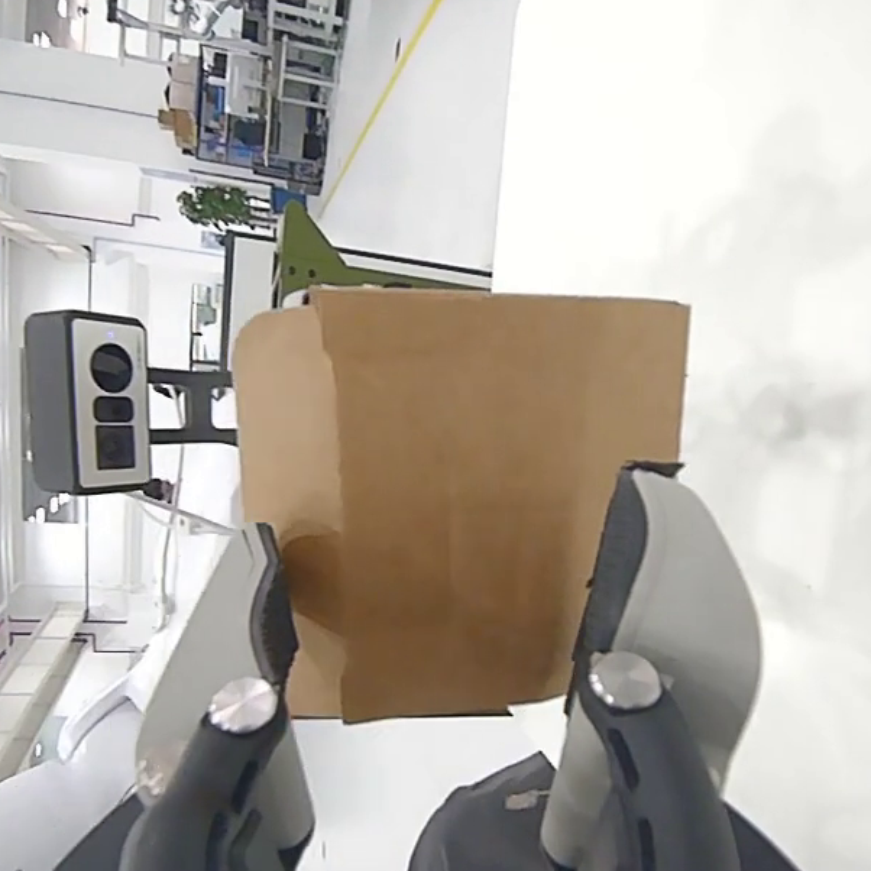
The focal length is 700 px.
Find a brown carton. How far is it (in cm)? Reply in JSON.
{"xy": [433, 453], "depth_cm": 11.8}
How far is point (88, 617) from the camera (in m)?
5.333
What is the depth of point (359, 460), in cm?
11.6
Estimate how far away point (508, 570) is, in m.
0.125
